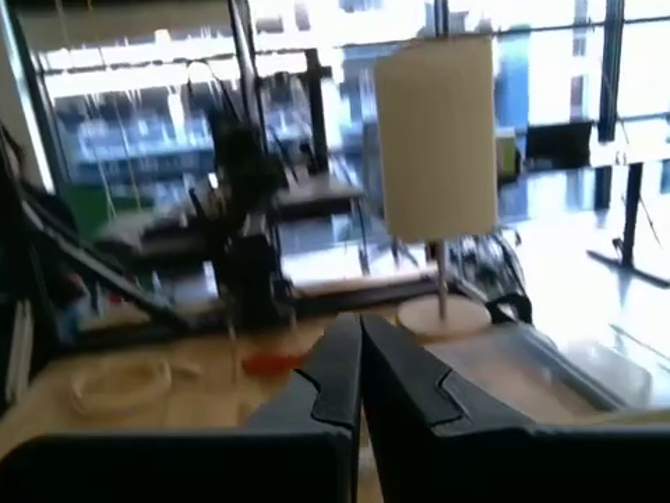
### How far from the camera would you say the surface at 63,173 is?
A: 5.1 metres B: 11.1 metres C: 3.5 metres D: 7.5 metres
C

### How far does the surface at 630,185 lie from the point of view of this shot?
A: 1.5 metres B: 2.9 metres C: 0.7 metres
B

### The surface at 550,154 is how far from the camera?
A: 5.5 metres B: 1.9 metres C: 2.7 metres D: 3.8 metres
C

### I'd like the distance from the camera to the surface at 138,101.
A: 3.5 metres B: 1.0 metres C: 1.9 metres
A

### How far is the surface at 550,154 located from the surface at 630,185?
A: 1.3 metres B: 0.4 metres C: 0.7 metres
C

